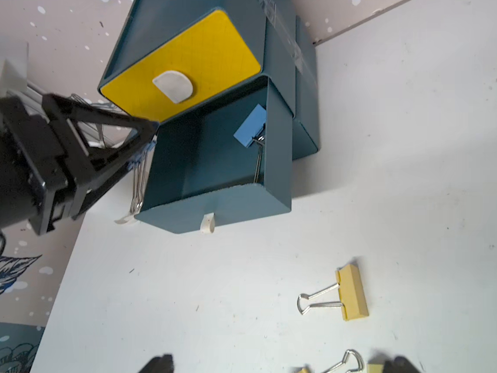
<question>If something were placed exactly halfway between the blue clip at (252, 125) and the yellow clip at (350, 290), would it appear to the right of the blue clip at (252, 125)? Answer in JSON.</question>
<answer>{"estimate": "yes"}</answer>
<question>If the yellow clip at (350, 290) and the blue clip at (252, 125) were packed in a box in reverse order from how the photo shows them, which side would the blue clip at (252, 125) be on, left or right? Answer in JSON.</question>
<answer>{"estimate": "right"}</answer>
